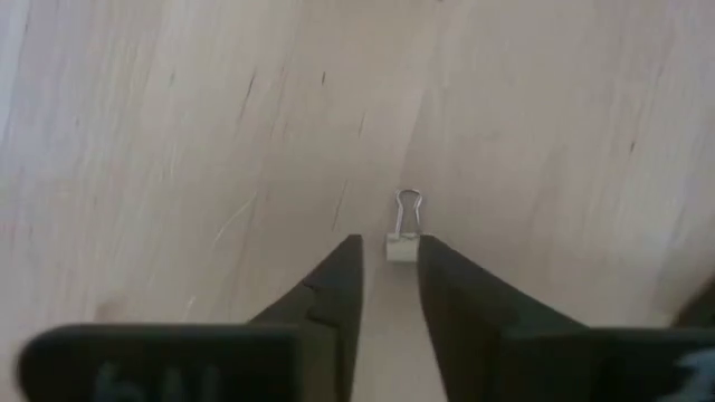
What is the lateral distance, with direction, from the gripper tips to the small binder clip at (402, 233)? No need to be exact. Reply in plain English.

6 millimetres to the right, roughly.

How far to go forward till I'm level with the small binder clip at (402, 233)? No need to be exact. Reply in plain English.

Roughly 18 millimetres.

